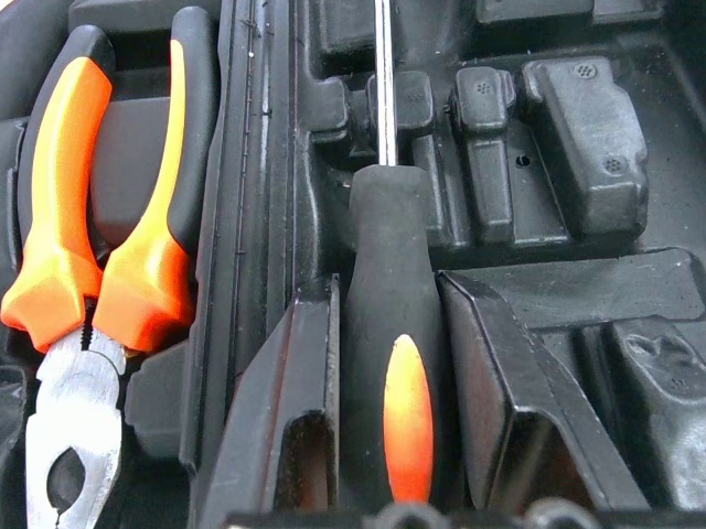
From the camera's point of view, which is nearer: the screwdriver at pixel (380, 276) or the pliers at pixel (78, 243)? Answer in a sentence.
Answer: Of the screwdriver at pixel (380, 276) and the pliers at pixel (78, 243), nearest the camera position is the screwdriver.
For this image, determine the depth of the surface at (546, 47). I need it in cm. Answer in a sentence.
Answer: The estimated depth of the surface at (546, 47) from the camera is 13.1 cm.
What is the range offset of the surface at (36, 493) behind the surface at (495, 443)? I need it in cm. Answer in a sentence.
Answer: Relative to the surface at (495, 443), the surface at (36, 493) is further back by 2.3 cm.
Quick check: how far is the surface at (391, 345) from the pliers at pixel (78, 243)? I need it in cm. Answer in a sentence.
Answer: The pliers at pixel (78, 243) lies at a distance from the surface at (391, 345) of about 8.3 cm.
